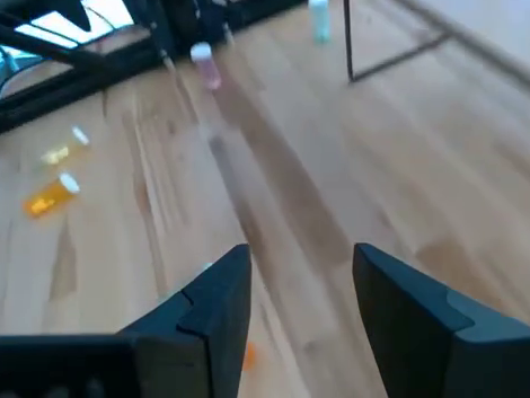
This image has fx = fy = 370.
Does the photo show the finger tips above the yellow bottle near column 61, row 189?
No.
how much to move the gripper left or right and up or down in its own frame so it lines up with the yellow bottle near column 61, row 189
The sideways and vertical offset from the gripper's axis to the yellow bottle near column 61, row 189 is 27.6 centimetres to the left and 9.6 centimetres down.
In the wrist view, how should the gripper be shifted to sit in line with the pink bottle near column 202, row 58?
Slide 10.8 centimetres to the left and 5.7 centimetres up.
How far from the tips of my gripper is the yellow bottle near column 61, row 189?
43.9 centimetres.
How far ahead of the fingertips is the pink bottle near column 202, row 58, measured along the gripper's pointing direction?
Approximately 42.6 centimetres.
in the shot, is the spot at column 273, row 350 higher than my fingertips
No.
